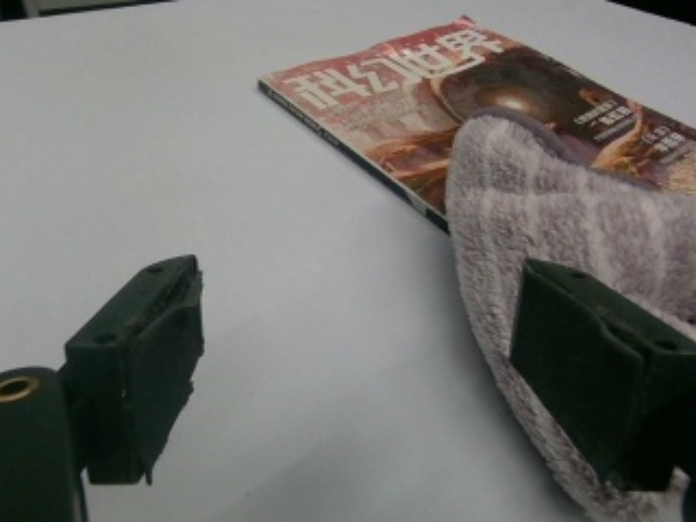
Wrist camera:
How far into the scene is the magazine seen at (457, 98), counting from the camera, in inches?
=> Close to 11.5 inches.
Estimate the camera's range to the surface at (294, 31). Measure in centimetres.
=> Close to 36.7 centimetres.
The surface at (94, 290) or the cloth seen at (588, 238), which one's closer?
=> I'd say the cloth seen at (588, 238).
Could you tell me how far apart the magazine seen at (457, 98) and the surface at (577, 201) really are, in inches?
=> Just about 6.6 inches.
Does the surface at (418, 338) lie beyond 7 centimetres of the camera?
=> yes
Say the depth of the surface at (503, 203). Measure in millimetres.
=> Roughly 155 millimetres.
